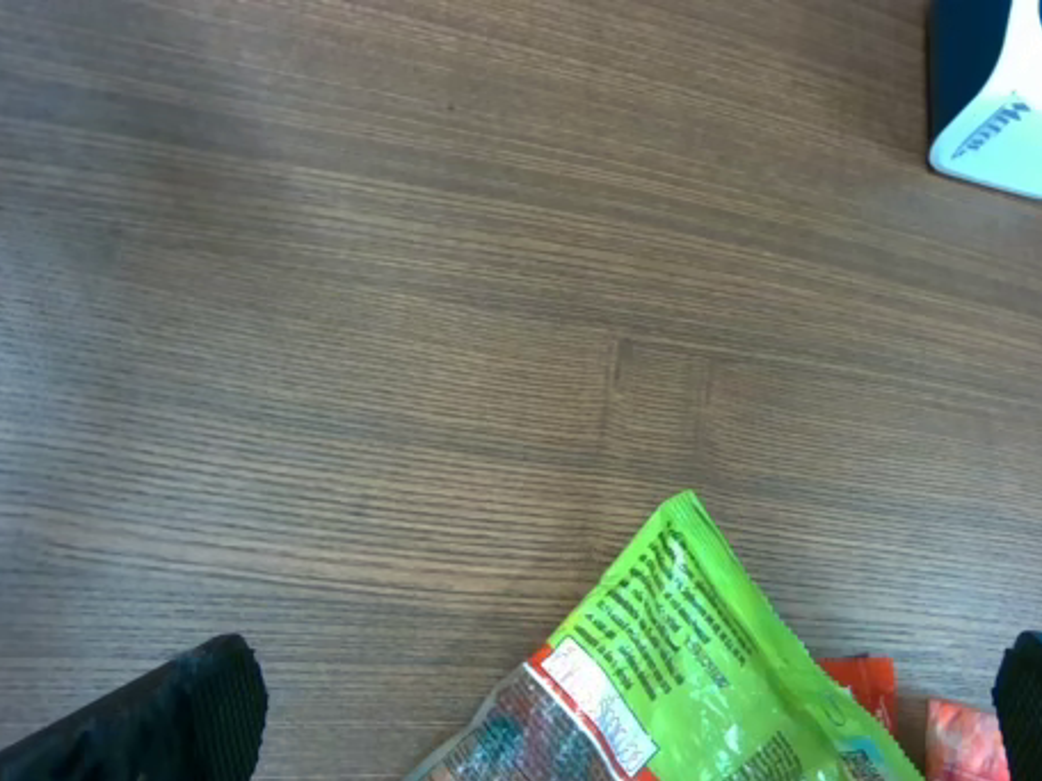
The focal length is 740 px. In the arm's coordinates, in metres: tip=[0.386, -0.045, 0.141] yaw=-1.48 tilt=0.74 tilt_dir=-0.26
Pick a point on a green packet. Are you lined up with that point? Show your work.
Green packet: at (670, 718)
Going straight down, the gripper lands at: (487, 623)
Offset right in the picture ≈ 0.055 m
Offset up in the picture ≈ -0.027 m
Picture right, in the arm's axes = (cos(yaw), sin(yaw)) = (cos(-1.48), sin(-1.48)) = (0.091, -0.996)
Picture up, in the arm's axes = (-sin(yaw), cos(yaw)) = (0.996, 0.091)
Move = offset right * picture right + offset up * picture up = 0.055 * (0.091, -0.996) + (-0.027) * (0.996, 0.091) = (-0.022, -0.057) m
Target = tip + move = (0.386, -0.045) + (-0.022, -0.057) = (0.364, -0.102) m
Length of the move = sqrt((-0.022)^2 + (-0.057)^2) = 0.061 m
Lined up (within 0.02 m)? 0.061 >= 0.02, so no
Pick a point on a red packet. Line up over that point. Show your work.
Red packet: at (965, 757)
Going straight down, the gripper lands at: (487, 623)
Offset right in the picture ≈ 0.162 m
Offset up in the picture ≈ -0.045 m
Picture right, in the arm's axes = (cos(yaw), sin(yaw)) = (cos(-1.48), sin(-1.48)) = (0.091, -0.996)
Picture up, in the arm's axes = (-sin(yaw), cos(yaw)) = (0.996, 0.091)
Move = offset right * picture right + offset up * picture up = 0.162 * (0.091, -0.996) + (-0.045) * (0.996, 0.091) = (-0.030, -0.165) m
Target = tip + move = (0.386, -0.045) + (-0.030, -0.165) = (0.356, -0.210) m
Length of the move = sqrt((-0.030)^2 + (-0.165)^2) = 0.168 m
Lined up before the move (within 0.02 m)? 0.168 >= 0.02, so no
